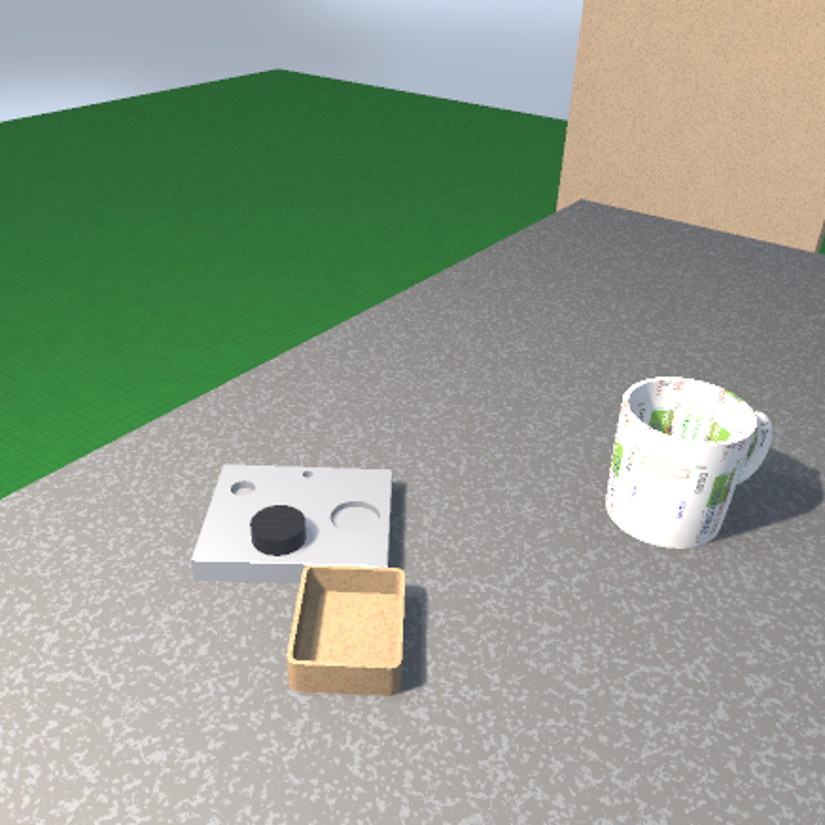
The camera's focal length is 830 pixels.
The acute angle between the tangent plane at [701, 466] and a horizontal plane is 89°.
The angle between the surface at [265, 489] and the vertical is 89°.
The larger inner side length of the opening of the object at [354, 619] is 0.07 m.
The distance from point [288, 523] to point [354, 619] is 0.07 m.
